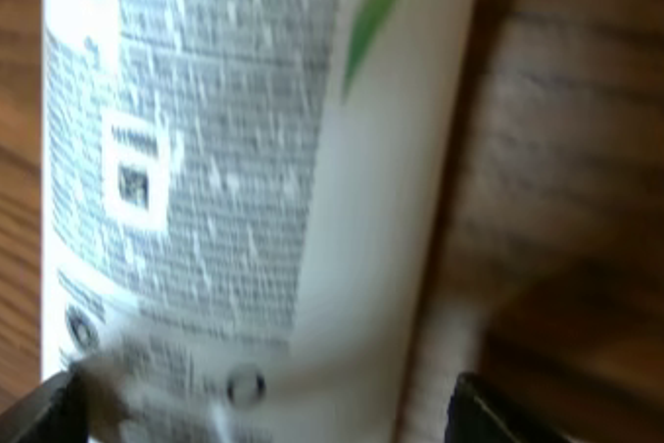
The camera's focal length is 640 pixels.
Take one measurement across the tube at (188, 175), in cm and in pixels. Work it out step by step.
Real size ≈ 5.1 cm
Edges: (44, 175), (439, 177)
Size in pixels = √((439 − 44)² + (177 − 175)²) = 395 px
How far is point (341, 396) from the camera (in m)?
0.09
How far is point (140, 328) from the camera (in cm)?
8.0
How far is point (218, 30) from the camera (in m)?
0.06
